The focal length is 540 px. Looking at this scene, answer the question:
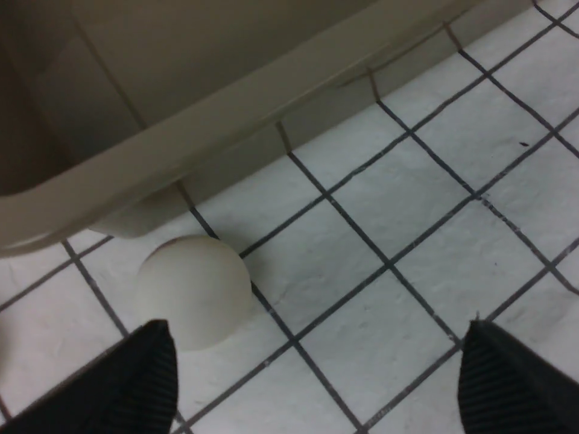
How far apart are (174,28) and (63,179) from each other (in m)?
0.161

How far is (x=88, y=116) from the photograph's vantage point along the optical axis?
261 mm

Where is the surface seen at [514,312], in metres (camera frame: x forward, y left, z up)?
(0.215, -0.090, -0.038)

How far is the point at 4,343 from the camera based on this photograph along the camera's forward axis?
0.714 ft

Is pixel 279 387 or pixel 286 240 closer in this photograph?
pixel 279 387

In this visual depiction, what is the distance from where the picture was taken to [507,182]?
9.42 inches

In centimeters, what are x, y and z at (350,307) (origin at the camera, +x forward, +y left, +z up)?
(21.8, -2.4, -3.7)

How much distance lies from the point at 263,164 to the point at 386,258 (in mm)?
68

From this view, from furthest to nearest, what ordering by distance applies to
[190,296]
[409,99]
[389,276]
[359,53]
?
[409,99]
[389,276]
[190,296]
[359,53]

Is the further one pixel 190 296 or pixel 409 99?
pixel 409 99

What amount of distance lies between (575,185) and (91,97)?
226mm

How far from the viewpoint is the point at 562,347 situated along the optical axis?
0.209m

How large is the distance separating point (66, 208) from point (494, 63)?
214 mm

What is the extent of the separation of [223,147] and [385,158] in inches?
4.59

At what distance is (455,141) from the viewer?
0.249 meters

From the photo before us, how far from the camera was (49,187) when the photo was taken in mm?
143

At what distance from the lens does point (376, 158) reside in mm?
247

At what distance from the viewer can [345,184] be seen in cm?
24.1

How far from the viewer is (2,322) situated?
22.1 cm

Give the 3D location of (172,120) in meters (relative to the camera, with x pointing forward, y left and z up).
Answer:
(0.148, 0.031, 0.026)

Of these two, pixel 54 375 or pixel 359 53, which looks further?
pixel 54 375

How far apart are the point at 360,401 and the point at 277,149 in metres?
0.108

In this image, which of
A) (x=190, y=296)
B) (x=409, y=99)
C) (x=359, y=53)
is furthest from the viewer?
(x=409, y=99)
